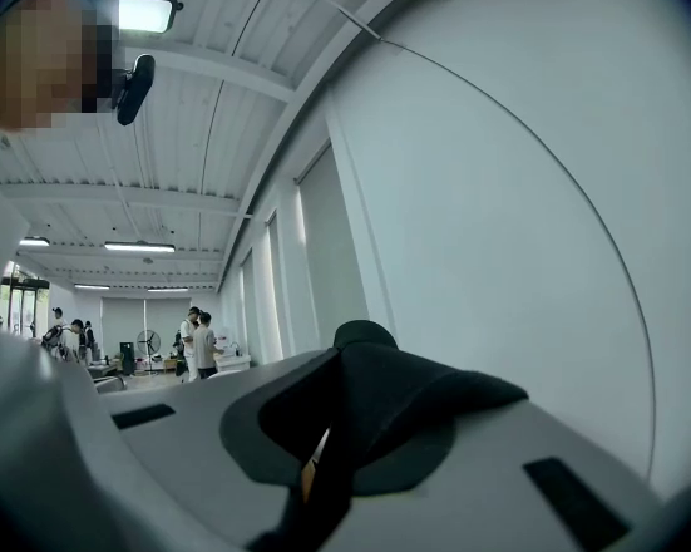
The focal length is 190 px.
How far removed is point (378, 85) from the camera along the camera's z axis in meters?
0.684

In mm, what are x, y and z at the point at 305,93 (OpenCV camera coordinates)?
(-279, -1277, 972)

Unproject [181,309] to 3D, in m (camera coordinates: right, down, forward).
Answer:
(-4.613, 1.024, 4.313)

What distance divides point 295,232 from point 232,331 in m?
3.668

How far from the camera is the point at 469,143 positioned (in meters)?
0.443

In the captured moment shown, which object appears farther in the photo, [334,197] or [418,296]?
[334,197]

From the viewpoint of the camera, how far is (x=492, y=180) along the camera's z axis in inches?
16.34

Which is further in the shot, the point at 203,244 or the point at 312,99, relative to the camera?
the point at 203,244

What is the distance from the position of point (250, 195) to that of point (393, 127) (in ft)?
6.356

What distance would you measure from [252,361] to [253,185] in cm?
311.4

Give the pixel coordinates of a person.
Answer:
(196,340)

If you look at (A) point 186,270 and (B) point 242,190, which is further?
(A) point 186,270

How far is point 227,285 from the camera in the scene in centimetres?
425.9

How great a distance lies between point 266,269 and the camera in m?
2.335

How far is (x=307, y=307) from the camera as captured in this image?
4.876 ft

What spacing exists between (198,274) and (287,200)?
4264 millimetres

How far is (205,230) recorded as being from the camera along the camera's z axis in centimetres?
281.8

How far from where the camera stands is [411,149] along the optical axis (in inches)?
23.66
